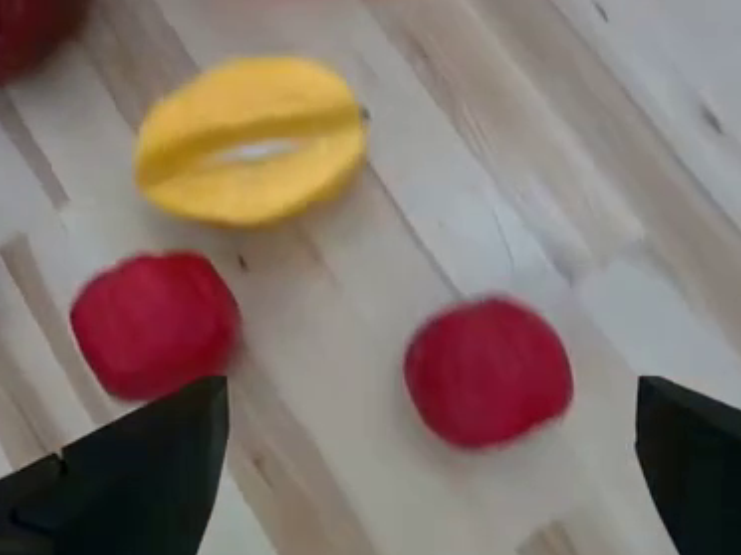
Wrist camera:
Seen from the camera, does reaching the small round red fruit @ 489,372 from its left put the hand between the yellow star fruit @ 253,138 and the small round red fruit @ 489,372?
yes
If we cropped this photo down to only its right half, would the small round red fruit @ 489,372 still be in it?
yes
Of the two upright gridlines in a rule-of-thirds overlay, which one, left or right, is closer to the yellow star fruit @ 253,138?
left
